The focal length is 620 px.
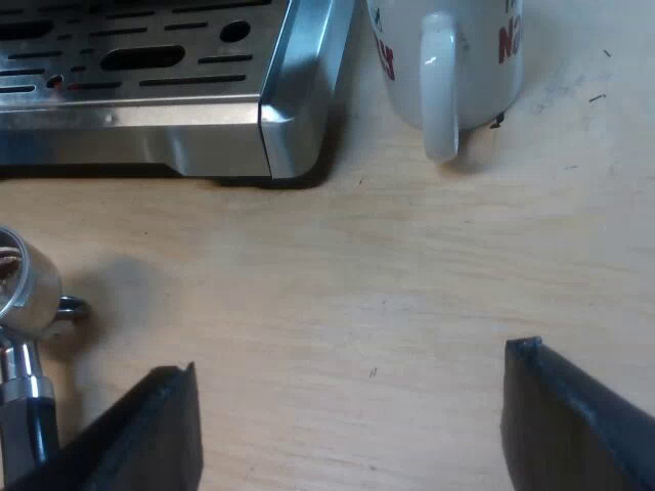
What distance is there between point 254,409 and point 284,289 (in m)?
0.066

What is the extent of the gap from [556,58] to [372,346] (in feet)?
0.699

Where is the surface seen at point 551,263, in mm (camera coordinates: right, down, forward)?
(106, 3, 310)

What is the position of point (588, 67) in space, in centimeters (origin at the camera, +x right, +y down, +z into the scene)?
(14.8, -11.2, 37.1)

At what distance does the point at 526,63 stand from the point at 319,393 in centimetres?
23.6

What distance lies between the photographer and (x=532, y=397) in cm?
10.2

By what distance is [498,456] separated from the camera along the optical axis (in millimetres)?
267

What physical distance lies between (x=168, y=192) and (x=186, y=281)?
70 millimetres

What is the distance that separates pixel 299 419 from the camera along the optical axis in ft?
0.970

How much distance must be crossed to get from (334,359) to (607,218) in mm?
154

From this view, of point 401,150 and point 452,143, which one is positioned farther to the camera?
point 401,150

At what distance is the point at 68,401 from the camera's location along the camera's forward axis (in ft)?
1.080

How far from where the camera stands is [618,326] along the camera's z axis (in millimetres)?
286

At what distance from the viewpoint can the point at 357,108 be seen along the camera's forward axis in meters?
0.395

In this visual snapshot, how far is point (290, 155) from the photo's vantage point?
0.344 meters

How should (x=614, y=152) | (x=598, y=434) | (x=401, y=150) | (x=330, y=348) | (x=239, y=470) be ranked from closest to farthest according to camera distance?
(x=598, y=434) < (x=239, y=470) < (x=330, y=348) < (x=614, y=152) < (x=401, y=150)

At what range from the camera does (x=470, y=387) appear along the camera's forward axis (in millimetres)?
286

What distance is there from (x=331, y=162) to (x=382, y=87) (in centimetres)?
6.5

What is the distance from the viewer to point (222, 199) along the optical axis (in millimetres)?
380

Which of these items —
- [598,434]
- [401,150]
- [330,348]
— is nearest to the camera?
[598,434]

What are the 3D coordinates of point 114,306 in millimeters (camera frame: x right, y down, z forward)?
(-126, 28, 356)

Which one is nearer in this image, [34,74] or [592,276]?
[592,276]

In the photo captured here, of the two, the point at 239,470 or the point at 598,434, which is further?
the point at 239,470
